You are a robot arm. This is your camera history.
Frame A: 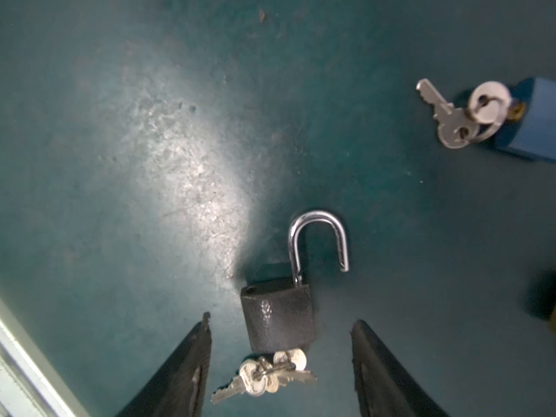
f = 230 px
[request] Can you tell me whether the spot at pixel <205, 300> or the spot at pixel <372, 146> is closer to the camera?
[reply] The spot at pixel <372, 146>
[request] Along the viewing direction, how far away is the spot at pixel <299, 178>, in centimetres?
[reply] 10.4 centimetres
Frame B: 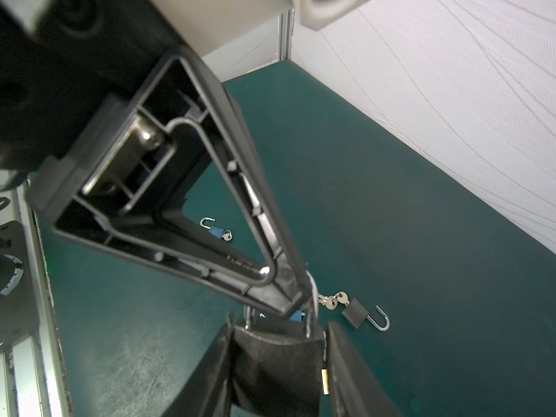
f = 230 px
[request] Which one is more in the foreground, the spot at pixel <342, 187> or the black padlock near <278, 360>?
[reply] The black padlock near <278, 360>
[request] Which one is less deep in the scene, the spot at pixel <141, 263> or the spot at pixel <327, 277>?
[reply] The spot at pixel <141, 263>
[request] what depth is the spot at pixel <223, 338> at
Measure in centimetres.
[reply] 8.5 centimetres
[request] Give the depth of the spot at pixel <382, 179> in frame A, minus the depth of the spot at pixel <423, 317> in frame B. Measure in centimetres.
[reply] -25.4 centimetres
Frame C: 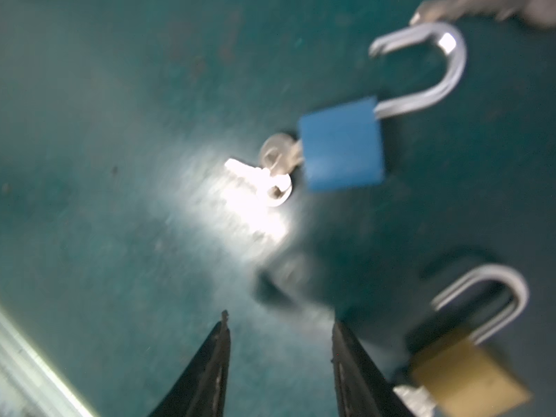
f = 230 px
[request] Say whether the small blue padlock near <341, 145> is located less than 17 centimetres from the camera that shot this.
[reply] Yep
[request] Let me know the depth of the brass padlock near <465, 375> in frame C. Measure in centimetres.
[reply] 7.8 centimetres
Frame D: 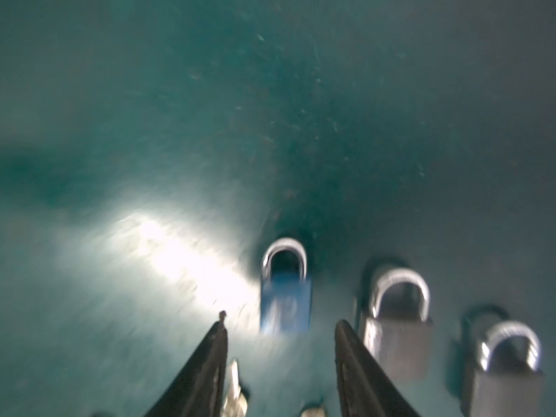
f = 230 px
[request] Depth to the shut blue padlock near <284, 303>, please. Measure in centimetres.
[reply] 11.2 centimetres
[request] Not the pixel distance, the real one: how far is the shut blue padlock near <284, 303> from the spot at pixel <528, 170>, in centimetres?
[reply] 12.3 centimetres
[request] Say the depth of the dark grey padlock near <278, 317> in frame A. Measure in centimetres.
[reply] 10.9 centimetres
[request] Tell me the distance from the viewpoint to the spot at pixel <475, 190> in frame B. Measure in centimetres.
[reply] 49.2 centimetres
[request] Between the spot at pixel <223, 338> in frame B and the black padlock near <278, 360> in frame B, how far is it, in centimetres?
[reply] 2.1 centimetres
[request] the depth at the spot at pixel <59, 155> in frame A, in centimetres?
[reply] 11.1 centimetres
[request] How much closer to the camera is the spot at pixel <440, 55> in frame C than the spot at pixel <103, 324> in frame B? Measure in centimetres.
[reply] 26.7 centimetres
